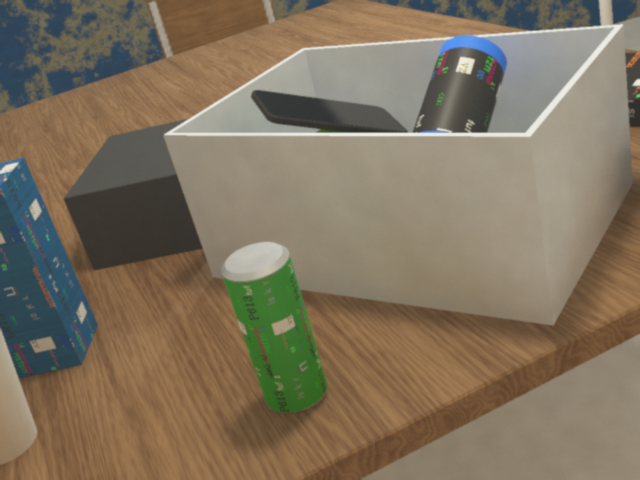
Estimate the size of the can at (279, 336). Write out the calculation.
True size ~ 13.9 cm
Opposite edges: (249, 245), (304, 410)
Size in the image = sqrt((304 - 249)**2 + (410 - 245)**2) = 174 px
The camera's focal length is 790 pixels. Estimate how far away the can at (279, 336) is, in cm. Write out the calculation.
Depth = focal length * true size / size in the image = 790 * 13.9 / 174 = 63.1 cm
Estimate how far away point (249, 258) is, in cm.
59.2
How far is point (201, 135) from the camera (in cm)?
76.3
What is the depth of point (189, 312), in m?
0.814
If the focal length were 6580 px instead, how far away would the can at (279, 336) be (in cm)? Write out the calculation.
Depth = focal length * true size / size in the image = 6580 * 13.9 / 174 = 525.6 cm
